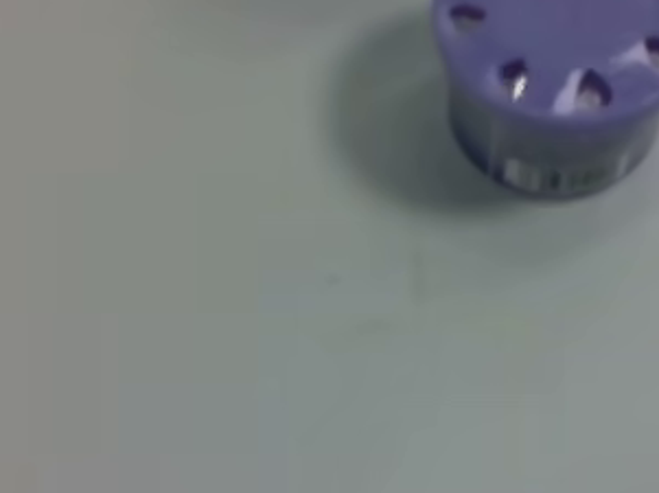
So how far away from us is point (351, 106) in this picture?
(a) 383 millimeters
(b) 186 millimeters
(a) 383 millimeters

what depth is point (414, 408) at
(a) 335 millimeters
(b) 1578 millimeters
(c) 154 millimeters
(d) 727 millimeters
(a) 335 millimeters

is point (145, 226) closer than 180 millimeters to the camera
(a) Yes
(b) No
(b) No

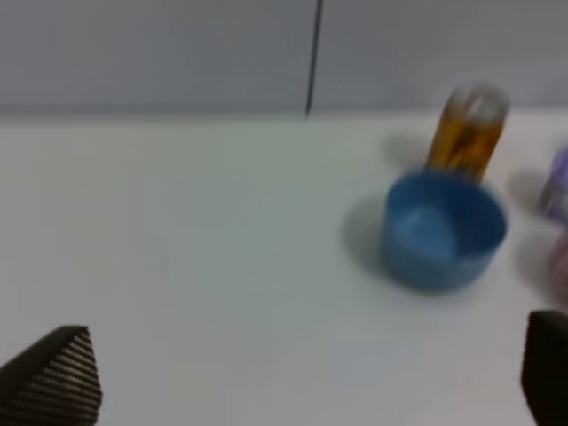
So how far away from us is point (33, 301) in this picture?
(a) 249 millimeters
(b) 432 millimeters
(b) 432 millimeters

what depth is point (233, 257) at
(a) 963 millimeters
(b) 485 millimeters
(b) 485 millimeters

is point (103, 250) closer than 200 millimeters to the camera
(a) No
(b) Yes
(a) No

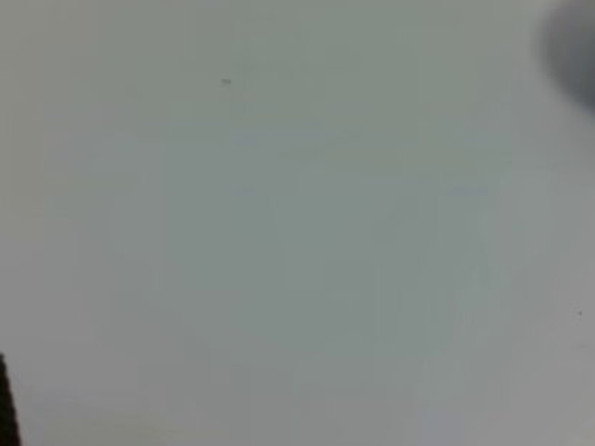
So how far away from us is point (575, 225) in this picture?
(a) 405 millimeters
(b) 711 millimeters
(a) 405 millimeters

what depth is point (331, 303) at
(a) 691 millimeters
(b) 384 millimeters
(b) 384 millimeters

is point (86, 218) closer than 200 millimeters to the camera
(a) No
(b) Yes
(a) No

